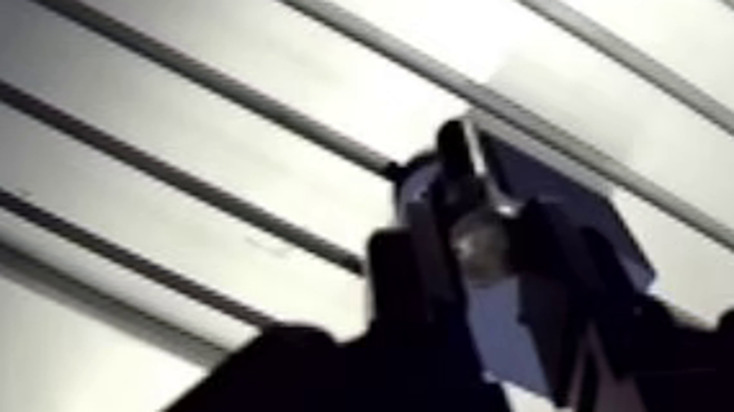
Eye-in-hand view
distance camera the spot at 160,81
42.0 centimeters
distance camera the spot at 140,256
46.3 centimeters
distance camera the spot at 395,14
41.4 centimeters
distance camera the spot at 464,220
17.6 centimeters
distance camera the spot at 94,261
46.1 centimeters
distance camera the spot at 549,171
44.2 centimeters
